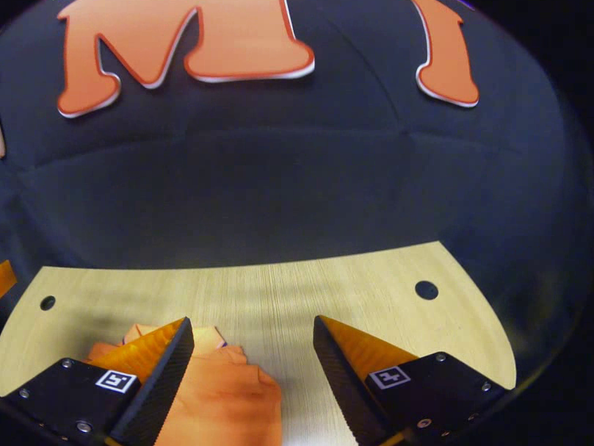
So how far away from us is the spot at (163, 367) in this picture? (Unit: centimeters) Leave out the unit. 7.4
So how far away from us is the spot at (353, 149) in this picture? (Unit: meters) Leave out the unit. 0.313
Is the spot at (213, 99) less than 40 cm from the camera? Yes.
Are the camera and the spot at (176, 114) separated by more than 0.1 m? Yes.
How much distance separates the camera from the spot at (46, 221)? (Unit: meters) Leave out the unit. 0.280
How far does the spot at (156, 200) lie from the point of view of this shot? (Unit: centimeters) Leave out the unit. 31.7
